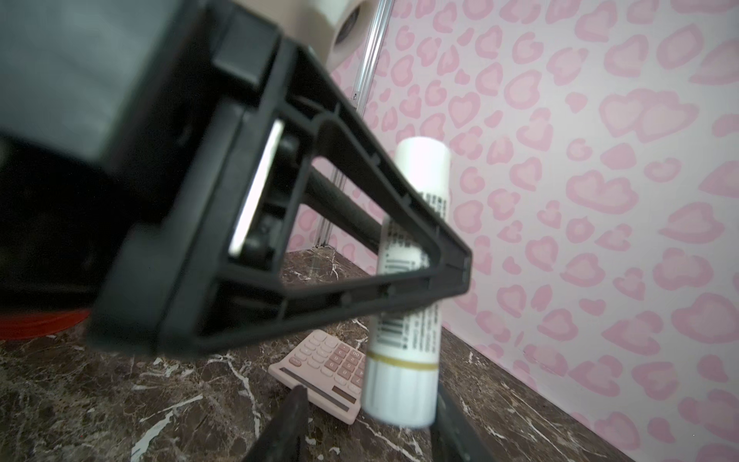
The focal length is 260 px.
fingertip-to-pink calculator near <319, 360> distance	12.2 inches.
